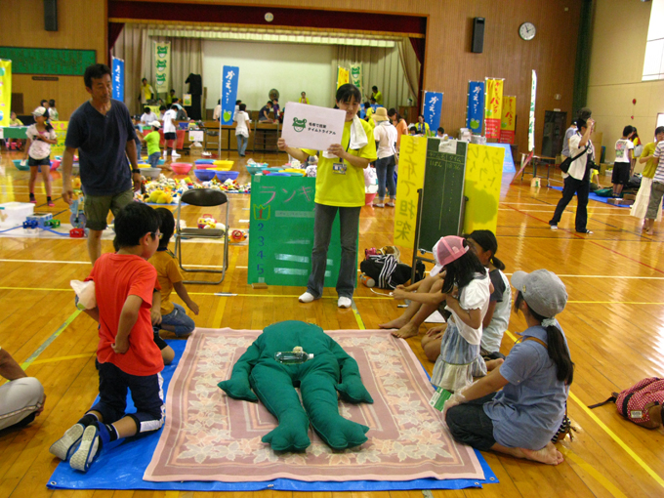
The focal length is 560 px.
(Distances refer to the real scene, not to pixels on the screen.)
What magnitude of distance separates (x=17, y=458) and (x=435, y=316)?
124 inches

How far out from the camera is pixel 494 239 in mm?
3652

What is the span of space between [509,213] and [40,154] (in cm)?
775

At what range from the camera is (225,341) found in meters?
3.93

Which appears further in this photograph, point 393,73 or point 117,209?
point 393,73

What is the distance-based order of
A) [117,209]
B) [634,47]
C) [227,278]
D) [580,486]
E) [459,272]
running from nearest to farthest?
[580,486], [459,272], [117,209], [227,278], [634,47]

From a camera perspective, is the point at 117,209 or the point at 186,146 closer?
the point at 117,209

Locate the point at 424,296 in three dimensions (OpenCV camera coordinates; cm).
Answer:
(61, 31, 367)

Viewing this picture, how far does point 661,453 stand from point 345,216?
272 cm

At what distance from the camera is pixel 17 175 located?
1143 cm

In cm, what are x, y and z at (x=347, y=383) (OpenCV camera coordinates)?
(9, 76, 318)

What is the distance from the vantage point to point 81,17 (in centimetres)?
1675

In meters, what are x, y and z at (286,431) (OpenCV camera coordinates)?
(-0.22, 0.87, 2.65)

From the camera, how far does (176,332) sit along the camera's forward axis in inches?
155

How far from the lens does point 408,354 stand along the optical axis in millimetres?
3885

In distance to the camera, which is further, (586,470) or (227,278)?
(227,278)

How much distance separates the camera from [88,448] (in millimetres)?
2475

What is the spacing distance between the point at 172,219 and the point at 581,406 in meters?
2.78

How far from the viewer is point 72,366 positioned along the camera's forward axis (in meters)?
3.51

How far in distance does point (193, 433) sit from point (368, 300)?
2500mm

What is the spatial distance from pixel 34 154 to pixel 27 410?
6670 millimetres

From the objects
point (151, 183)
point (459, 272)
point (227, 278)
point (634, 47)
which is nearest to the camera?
point (459, 272)

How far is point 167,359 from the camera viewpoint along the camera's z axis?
352 cm
